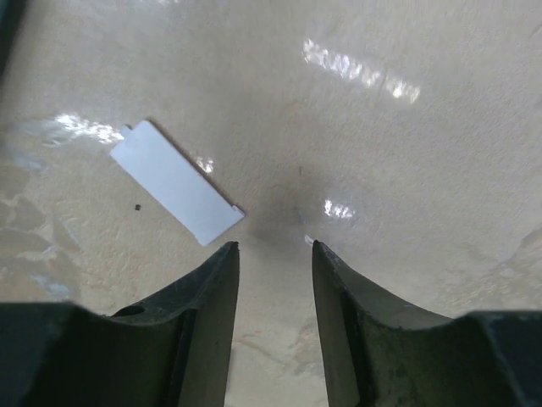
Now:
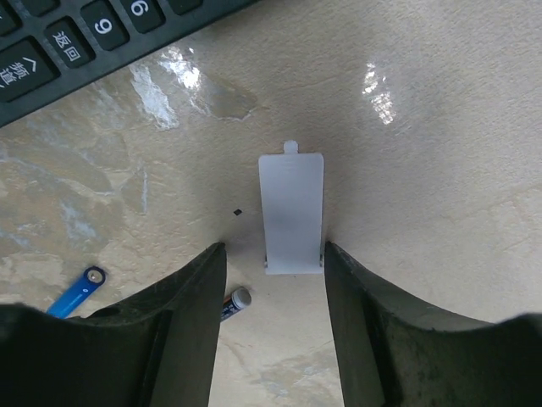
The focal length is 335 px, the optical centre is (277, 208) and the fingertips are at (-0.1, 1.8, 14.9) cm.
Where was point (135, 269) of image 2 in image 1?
[114, 303]
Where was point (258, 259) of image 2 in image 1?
[187, 239]
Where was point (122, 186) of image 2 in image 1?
[53, 236]
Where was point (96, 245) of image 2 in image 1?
[74, 297]
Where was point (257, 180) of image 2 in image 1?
[128, 172]
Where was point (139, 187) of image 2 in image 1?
[64, 231]
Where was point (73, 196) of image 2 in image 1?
[32, 265]
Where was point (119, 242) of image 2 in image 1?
[86, 285]
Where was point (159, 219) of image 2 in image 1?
[95, 248]
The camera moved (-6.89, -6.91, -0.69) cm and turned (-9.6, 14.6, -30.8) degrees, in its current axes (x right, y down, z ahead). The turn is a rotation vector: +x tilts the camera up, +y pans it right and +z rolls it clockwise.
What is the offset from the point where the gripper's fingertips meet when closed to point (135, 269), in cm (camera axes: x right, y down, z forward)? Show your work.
In image 1: (114, 303)
Lens distortion: small
With the camera's turn undone = (114, 303) rotated by (9.6, -14.6, 30.8) degrees = (-20, 121)
Shift in x = -20 - 135 = -155 px
Pixels from centre = -20 - 277 = -297 px
Depth = (focal length × move right - pixels from centre × move ahead) / shift = (335 × (-6.89) - (-297) × (-0.69)) / (-155) = (-2308.15 - 204.93) / (-155) = -2513.08 / (-155) = 16.2 cm
Right of the camera = (x - centre x) × depth / focal length = (135 - 277) × 16.2 / 335 = -6.9 cm
Down from the camera = (y - centre y) × depth / focal length = (269 - 208) × 16.2 / 335 = 2.9 cm
From the fingertips = (right, down, depth) - fingertips = (-6.9, 2.9, 16.2) - (-0.1, 1.8, 14.9) = (-6.8, 1.1, 1.3) cm
Between the fingers? no
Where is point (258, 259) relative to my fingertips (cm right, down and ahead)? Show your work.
In image 1: (187, 239)
Lens distortion: small
With the camera's turn undone = (187, 239) rotated by (9.6, -14.6, 30.8) degrees = (101, 104)
Shift in x = 101 - 258 = -157 px
Pixels from centre = 101 - 277 = -176 px
Depth = (focal length × move right - pixels from centre × move ahead) / shift = (335 × (-6.89) - (-176) × (-0.69)) / (-157) = (-2308.15 - 121.44) / (-157) = -2429.59 / (-157) = 15.5 cm
Right of the camera = (x - centre x) × depth / focal length = (258 - 277) × 15.5 / 335 = -0.9 cm
Down from the camera = (y - centre y) × depth / focal length = (259 - 208) × 15.5 / 335 = 2.4 cm
From the fingertips = (right, down, depth) - fingertips = (-0.9, 2.4, 15.5) - (-0.1, 1.8, 14.9) = (-0.8, 0.6, 0.6) cm
Between the fingers? yes
